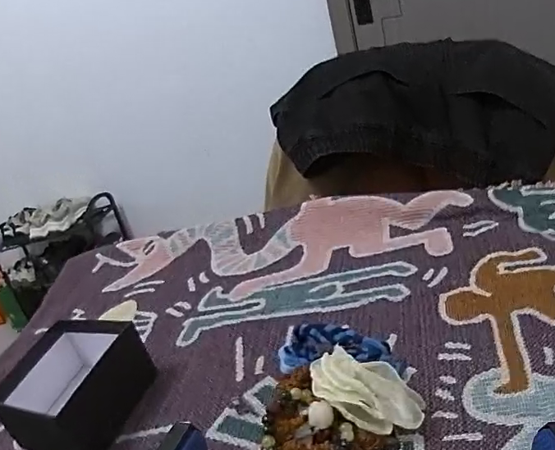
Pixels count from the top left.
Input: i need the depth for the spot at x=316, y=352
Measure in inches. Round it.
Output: That's 15 inches.
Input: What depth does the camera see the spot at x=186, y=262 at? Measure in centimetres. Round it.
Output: Looks like 63 centimetres.
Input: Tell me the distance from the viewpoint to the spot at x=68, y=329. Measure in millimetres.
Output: Its depth is about 454 millimetres.
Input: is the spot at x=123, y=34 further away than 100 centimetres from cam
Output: yes
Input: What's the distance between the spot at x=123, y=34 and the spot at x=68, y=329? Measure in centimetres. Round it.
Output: Roughly 162 centimetres.
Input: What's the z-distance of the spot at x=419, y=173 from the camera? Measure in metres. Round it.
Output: Roughly 0.79 metres from the viewpoint.
